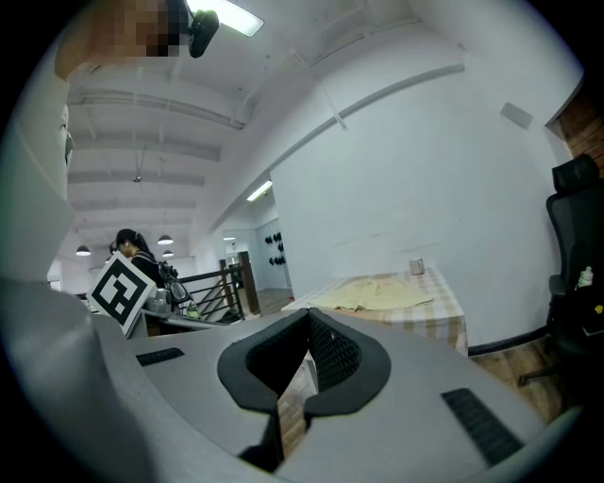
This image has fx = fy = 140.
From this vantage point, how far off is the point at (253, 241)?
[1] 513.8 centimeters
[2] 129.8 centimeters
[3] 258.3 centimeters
1
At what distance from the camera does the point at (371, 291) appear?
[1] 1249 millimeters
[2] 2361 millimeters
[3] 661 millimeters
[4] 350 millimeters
3
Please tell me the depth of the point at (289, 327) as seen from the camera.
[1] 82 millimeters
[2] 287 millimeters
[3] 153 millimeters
1
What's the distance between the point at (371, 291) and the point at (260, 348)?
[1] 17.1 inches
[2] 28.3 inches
2
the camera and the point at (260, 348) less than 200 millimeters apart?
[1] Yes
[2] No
1
